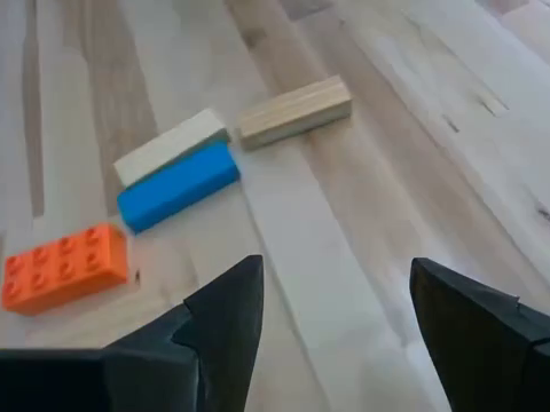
(1) How far back from the lens is the spot at (274, 319)?
[1] 359mm
[2] 663mm
[3] 195mm
Solution: 3
(2) In this image, is the spot at (56, 252) over 120mm away from the camera?
[1] Yes
[2] No
Solution: 1
(3) Based on this photo, what's the distance between the spot at (274, 319) and the spot at (297, 253)?
[1] 38mm
[2] 66mm
[3] 13mm
[4] 22mm
Solution: 1
